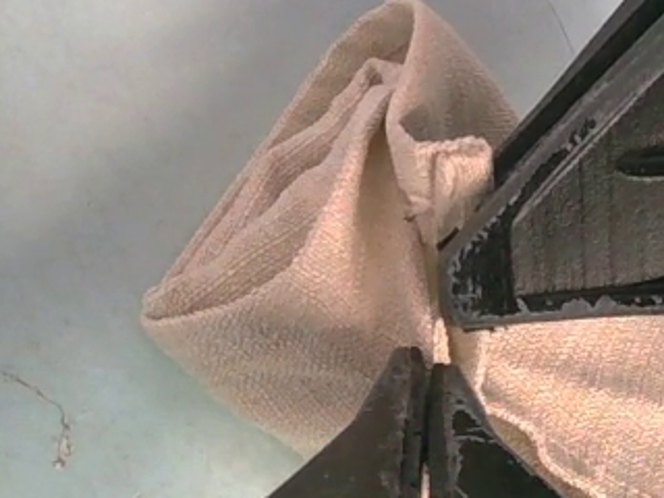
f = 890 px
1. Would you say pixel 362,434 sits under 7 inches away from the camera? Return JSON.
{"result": true}
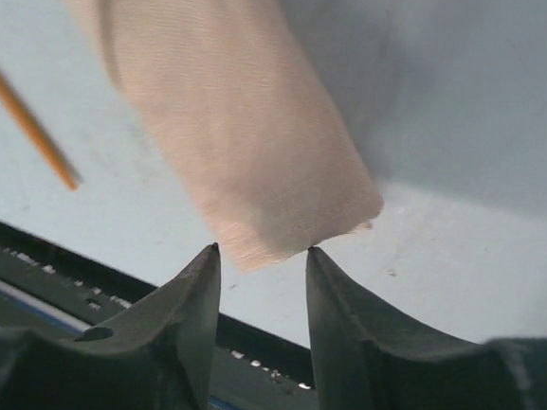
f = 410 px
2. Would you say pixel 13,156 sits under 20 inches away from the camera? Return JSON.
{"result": true}
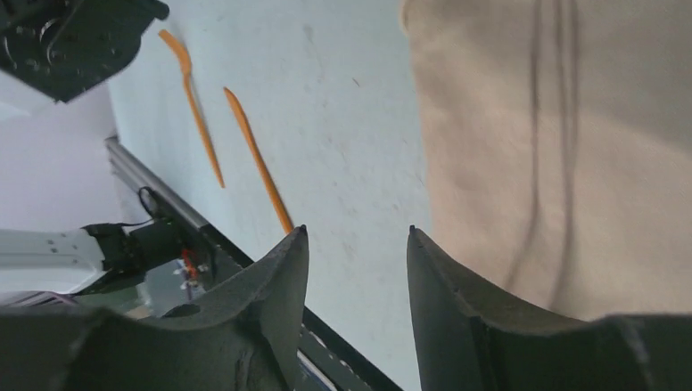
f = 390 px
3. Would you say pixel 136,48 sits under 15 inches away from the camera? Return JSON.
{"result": true}
